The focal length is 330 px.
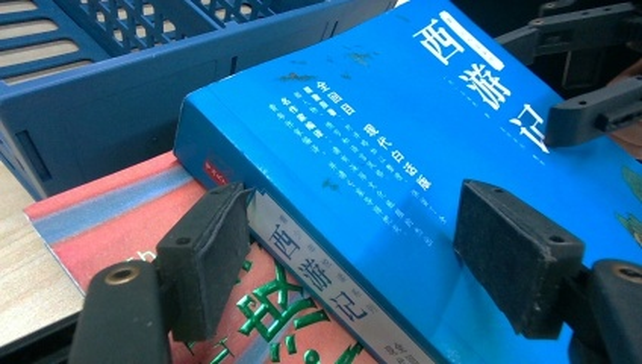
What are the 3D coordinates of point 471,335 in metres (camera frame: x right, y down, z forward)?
(0.044, 0.045, 0.096)

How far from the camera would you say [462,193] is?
0.295ft

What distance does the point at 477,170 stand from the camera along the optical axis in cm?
13.5

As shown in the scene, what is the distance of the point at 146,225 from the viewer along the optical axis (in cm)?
9.8

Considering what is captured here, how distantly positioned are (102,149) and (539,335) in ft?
0.506

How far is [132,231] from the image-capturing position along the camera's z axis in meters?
0.098

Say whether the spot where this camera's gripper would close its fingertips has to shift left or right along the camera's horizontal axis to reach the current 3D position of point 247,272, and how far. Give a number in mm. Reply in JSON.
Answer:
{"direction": "left", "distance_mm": 34}

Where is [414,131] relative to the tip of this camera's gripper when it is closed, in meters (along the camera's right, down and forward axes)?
(0.028, -0.028, 0.019)

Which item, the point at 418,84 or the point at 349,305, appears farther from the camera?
the point at 418,84

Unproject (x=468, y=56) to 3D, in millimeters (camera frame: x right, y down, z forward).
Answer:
(78, -66, 173)

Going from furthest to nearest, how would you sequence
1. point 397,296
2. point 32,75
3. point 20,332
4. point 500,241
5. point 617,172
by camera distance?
point 32,75
point 617,172
point 20,332
point 397,296
point 500,241

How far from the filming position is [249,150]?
10.1cm

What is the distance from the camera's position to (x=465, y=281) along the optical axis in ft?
0.303

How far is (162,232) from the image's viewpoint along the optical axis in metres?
0.095

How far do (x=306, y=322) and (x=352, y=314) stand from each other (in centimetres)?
1.5

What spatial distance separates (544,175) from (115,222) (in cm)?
17.3

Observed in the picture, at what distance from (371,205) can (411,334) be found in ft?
0.129

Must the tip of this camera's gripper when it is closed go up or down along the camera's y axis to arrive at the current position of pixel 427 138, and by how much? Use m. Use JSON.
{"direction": "up", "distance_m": 0.025}

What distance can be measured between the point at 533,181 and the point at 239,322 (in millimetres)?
134

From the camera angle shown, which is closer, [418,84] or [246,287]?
[246,287]

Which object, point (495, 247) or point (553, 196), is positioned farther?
point (553, 196)

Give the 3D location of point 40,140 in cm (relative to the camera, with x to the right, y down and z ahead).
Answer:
(-9.4, -1.4, 10.9)

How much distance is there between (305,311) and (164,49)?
10.5 centimetres

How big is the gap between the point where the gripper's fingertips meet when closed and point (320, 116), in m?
0.033

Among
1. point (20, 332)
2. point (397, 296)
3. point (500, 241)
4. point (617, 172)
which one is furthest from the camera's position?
point (617, 172)

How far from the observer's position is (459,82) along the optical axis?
159 millimetres

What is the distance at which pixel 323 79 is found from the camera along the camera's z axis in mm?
128
